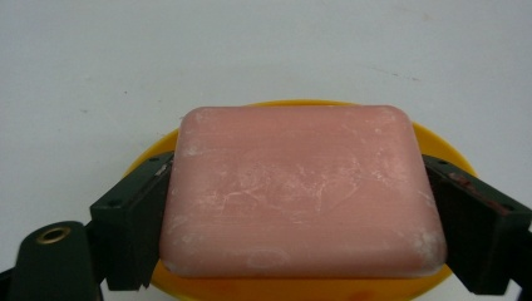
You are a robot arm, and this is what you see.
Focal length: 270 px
the pink soap bar - width = 4.7 centimeters.
the pink soap bar longest visible dimension = 7.1 centimeters.
lens-to-pink soap bar distance = 7.0 centimeters.
